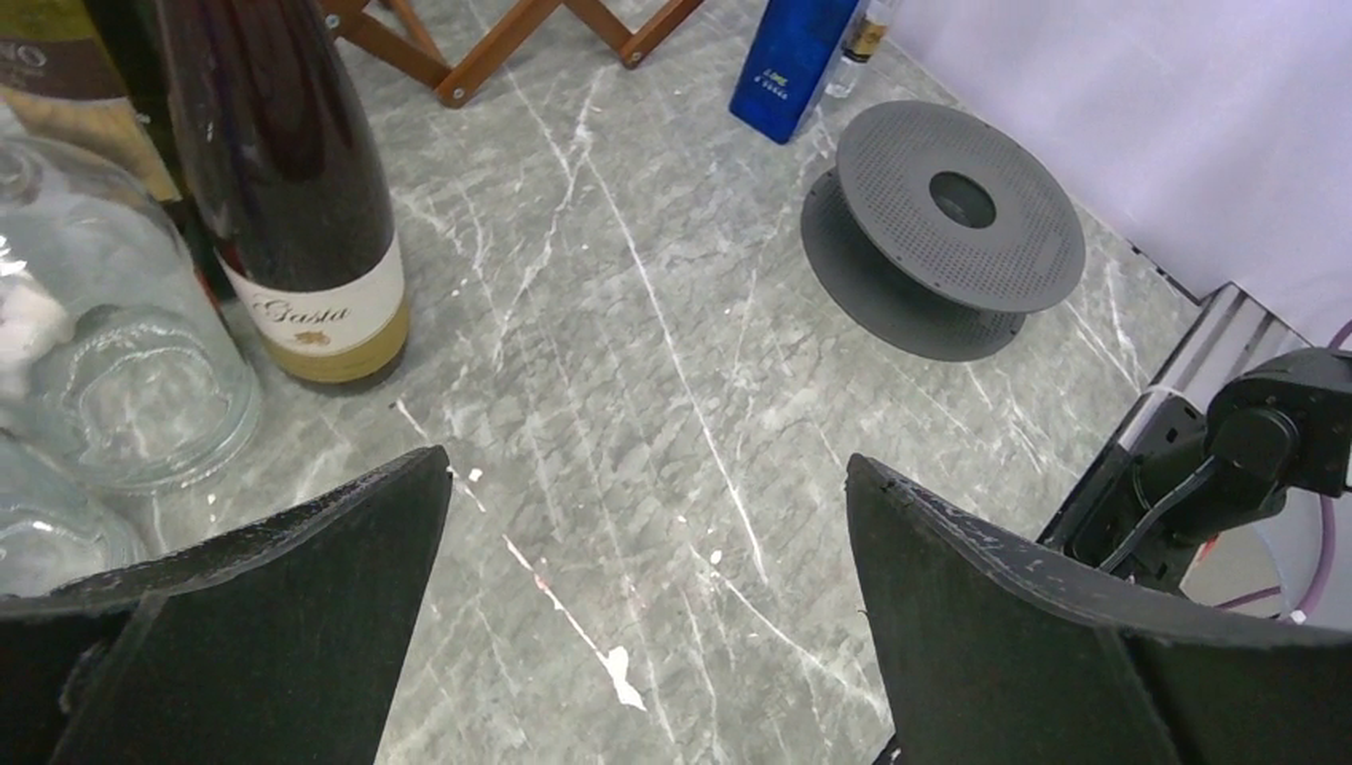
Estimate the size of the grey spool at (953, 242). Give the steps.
Actual span ≈ 17.7 cm
Opposite edges: (834, 175), (1059, 301)
Span in pixels = √((1059 − 834)² + (301 − 175)²) = 258 px
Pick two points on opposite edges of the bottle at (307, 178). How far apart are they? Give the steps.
Actual span ≈ 6.8 cm
Opposite edges: (202, 211), (377, 157)
Span in pixels = √((377 − 202)² + (211 − 157)²) = 183 px
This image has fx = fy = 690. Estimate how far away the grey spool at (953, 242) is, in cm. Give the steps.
Depth = focal length × actual span ÷ span in pixels = 690 × 17.7 ÷ 258 = 47.3 cm
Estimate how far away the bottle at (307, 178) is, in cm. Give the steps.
Depth = focal length × actual span ÷ span in pixels = 690 × 6.8 ÷ 183 = 25.6 cm
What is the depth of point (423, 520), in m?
0.135
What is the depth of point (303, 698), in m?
0.091
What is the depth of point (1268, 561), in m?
0.493
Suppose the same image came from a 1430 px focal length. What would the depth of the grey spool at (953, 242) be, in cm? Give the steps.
Depth = focal length × actual span ÷ span in pixels = 1430 × 17.7 ÷ 258 = 98.1 cm
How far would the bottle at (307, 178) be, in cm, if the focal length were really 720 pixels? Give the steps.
Depth = focal length × actual span ÷ span in pixels = 720 × 6.8 ÷ 183 = 26.8 cm
